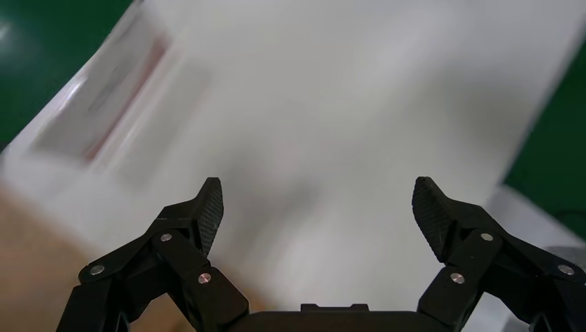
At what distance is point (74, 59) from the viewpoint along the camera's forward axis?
1.096ft

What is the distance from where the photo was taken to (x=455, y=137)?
38.0 centimetres

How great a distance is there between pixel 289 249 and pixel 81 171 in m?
0.23

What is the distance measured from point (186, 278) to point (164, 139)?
10.30 inches

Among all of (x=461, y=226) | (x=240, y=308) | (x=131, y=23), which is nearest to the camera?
(x=240, y=308)

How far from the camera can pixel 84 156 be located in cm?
29.3

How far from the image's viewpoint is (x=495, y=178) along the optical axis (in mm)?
382

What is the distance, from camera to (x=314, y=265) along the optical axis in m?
0.34

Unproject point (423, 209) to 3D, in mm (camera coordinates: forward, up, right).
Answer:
(147, -20, 63)

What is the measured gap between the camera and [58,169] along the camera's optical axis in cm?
29.9

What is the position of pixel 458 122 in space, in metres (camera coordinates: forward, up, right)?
(0.384, 0.060, 0.212)

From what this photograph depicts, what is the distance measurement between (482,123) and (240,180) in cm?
32.1

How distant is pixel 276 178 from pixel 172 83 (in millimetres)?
153

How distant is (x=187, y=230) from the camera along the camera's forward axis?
0.11 meters

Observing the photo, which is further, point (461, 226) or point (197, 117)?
point (197, 117)

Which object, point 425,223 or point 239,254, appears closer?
point 425,223

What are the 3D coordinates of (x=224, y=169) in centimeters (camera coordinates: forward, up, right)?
(32.4, 0.1, -7.5)

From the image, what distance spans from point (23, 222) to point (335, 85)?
1.162 ft

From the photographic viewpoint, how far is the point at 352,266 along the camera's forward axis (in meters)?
0.34

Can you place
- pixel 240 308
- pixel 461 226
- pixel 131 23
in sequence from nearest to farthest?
pixel 240 308 < pixel 461 226 < pixel 131 23

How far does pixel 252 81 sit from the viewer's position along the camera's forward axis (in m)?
0.34

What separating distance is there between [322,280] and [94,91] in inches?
11.61

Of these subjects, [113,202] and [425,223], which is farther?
[113,202]
